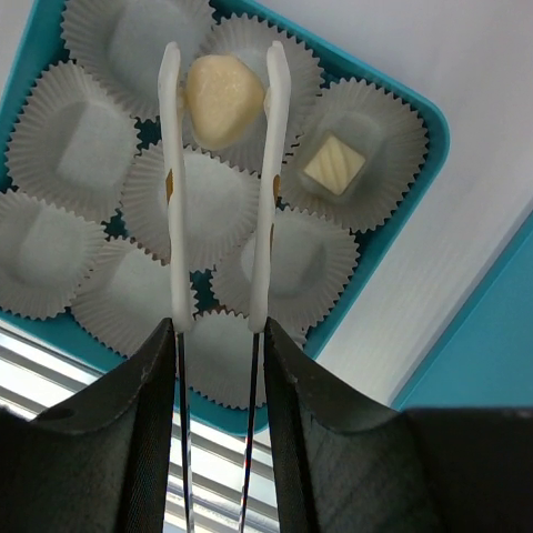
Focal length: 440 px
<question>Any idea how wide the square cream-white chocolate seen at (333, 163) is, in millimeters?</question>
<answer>23 millimeters</answer>
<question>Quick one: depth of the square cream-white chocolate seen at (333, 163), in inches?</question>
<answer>8.7 inches</answer>
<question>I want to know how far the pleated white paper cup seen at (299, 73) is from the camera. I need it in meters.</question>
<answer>0.201 meters</answer>
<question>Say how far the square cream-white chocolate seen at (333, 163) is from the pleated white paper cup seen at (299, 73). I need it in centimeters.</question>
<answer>4.7 centimeters</answer>
